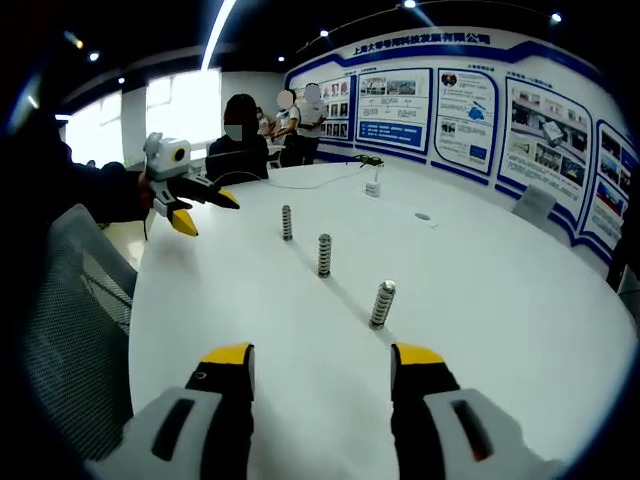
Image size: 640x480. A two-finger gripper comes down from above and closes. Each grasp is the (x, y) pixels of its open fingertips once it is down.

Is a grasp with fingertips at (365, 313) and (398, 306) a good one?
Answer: Yes

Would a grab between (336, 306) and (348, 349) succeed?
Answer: No

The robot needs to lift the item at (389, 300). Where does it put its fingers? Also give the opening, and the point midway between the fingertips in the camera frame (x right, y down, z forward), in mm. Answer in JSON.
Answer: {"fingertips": [[362, 309], [399, 305]], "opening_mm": 38, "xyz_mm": [56, 58, 191]}

